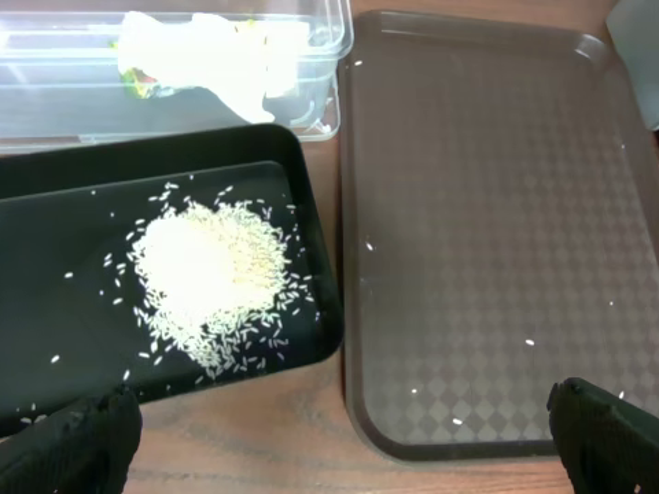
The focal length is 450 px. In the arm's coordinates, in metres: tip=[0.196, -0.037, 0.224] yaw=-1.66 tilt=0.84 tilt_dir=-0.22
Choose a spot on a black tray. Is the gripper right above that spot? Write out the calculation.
Black tray: pixel (13, 221)
Going straight down, the gripper lands at: (287, 418)
Error right in the picture ≈ -0.213 m
Error up in the picture ≈ 0.134 m
Picture right, in the arm's axes = (cos(yaw), sin(yaw)) = (cos(-1.66), sin(-1.66)) = (-0.089, -0.996)
Picture up, in the arm's axes = (-sin(yaw), cos(yaw)) = (0.996, -0.089)
Move = error right × picture right + error up × picture up = -0.213 × (-0.089, -0.996) + 0.134 × (0.996, -0.089) = (0.152, 0.200) m
Target = tip + move = (0.196, -0.037) + (0.152, 0.200) = (0.348, 0.163) m
Distance to move = √(0.152² + 0.200²) = 0.251 m
Lined up (within 0.02 m)? 0.251 ≥ 0.02, so no
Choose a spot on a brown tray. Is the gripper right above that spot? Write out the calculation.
Brown tray: pixel (519, 288)
Going straight down, the gripper lands at: (287, 418)
Error right in the picture ≈ 0.185 m
Error up in the picture ≈ 0.102 m
Picture right, in the arm's axes = (cos(yaw), sin(yaw)) = (cos(-1.66), sin(-1.66)) = (-0.089, -0.996)
Picture up, in the arm's axes = (-sin(yaw), cos(yaw)) = (0.996, -0.089)
Move = error right × picture right + error up × picture up = 0.185 × (-0.089, -0.996) + 0.102 × (0.996, -0.089) = (0.085, -0.193) m
Target = tip + move = (0.196, -0.037) + (0.085, -0.193) = (0.281, -0.230) m
Distance to move = √(0.085² + (-0.193)²) = 0.211 m
Lined up (within 0.02 m)? 0.211 ≥ 0.02, so no
